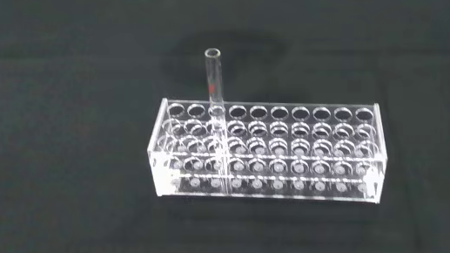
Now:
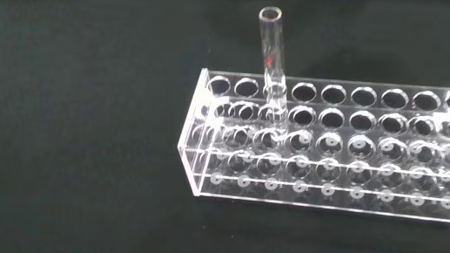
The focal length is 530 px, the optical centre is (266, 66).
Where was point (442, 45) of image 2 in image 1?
[339, 82]
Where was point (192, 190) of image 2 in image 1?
[156, 191]
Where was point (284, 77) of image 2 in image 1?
[223, 102]
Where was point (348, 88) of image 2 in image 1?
[269, 108]
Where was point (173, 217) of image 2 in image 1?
[142, 210]
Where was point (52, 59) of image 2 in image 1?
[37, 103]
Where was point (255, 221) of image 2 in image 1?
[204, 208]
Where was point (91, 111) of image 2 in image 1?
[72, 139]
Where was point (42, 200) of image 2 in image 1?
[37, 205]
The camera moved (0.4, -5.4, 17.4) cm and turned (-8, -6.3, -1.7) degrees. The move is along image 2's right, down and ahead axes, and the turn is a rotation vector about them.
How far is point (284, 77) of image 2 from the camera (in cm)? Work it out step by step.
In image 1: (223, 102)
Lens distortion: small
Without the rotation = (223, 102) rotated by (8, 6.3, 1.7) degrees = (282, 27)
Parallax in y = 27 − 77 = -50 px
Pixels from centre = 27 − 66 = -39 px
Depth = (focal length × move down − pixels from centre × move ahead) / parallax = (530 × (-5.4) − (-39) × 17.4) / (-50) = (-2862 − (-678.6)) / (-50) = -2183.4 / (-50) = 43.7 cm
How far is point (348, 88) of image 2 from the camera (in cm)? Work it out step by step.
In image 1: (269, 108)
Lens distortion: small
Without the rotation = (269, 108) rotated by (8, 6.3, 1.7) degrees = (327, 35)
Parallax in y = 35 − 88 = -53 px
Pixels from centre = 35 − 66 = -31 px
Depth = (focal length × move down − pixels from centre × move ahead) / parallax = (530 × (-5.4) − (-31) × 17.4) / (-53) = (-2862 − (-539.4)) / (-53) = -2322.6 / (-53) = 43.8 cm
